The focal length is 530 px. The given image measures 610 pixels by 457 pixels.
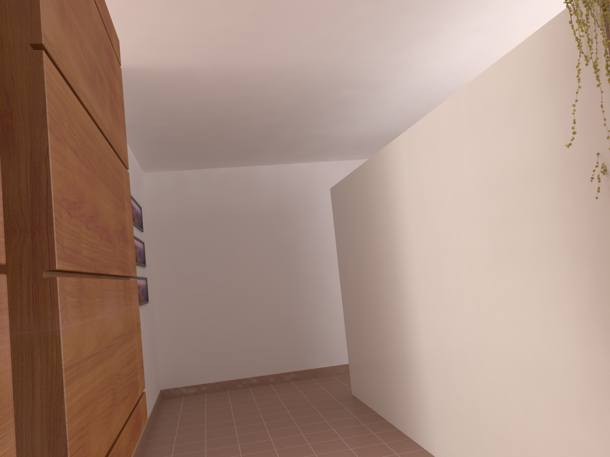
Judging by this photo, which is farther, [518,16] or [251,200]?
[251,200]

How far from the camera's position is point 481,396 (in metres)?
2.60

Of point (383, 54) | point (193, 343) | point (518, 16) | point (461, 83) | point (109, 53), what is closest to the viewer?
point (109, 53)

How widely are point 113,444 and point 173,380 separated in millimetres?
4946

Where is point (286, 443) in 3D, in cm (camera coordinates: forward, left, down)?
(379, 13, 154)

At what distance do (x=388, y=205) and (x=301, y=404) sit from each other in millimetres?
2221

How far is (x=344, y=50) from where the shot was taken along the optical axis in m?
3.18

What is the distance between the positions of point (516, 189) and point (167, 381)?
4663 mm

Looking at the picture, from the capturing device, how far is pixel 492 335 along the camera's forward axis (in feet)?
8.02

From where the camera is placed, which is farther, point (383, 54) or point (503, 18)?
point (383, 54)

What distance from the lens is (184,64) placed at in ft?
10.3

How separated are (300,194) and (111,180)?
16.3 ft

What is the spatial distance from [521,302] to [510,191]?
466 mm

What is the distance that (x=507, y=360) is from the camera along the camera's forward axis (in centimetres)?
234

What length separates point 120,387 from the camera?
1192 mm

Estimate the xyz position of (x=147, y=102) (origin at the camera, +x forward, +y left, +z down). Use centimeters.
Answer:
(372, 111, -89)

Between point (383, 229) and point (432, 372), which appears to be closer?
point (432, 372)

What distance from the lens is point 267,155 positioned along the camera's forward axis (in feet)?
18.6

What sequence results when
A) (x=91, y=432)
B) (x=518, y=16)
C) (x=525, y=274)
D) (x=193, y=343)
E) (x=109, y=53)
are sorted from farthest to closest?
1. (x=193, y=343)
2. (x=518, y=16)
3. (x=525, y=274)
4. (x=109, y=53)
5. (x=91, y=432)

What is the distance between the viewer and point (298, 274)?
6137mm

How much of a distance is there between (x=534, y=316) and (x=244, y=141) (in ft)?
11.4

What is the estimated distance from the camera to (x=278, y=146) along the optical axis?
5.37 m

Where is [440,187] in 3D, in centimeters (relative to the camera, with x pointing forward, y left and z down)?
(284, -73, -22)
